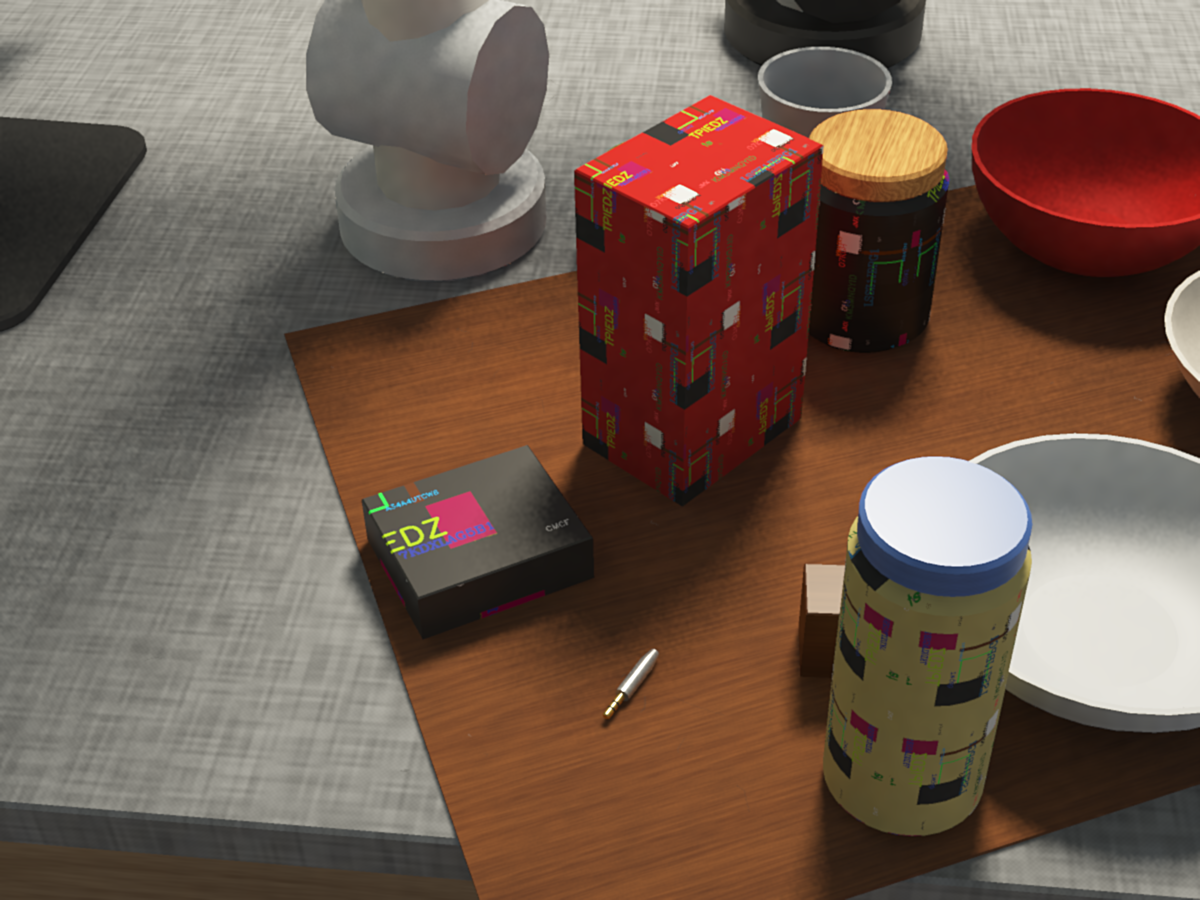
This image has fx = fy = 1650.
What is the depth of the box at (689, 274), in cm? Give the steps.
Real size ~ 19.3 cm
Endpoints: (671, 499), (704, 98)
Apparent size = sqrt((704 - 671)**2 + (499 - 98)**2) = 402 px
Depth = focal length * real size / apparent size = 1650 * 19.3 / 402 = 79.2 cm
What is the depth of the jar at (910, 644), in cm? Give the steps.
Real size ~ 6.3 cm
Endpoints: (837, 634), (1011, 658)
Apparent size = sqrt((1011 - 837)**2 + (658 - 634)**2) = 176 px
Depth = focal length * real size / apparent size = 1650 * 6.3 / 176 = 59.1 cm
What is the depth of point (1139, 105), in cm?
98.8
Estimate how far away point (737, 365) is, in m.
0.79
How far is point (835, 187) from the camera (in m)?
0.84
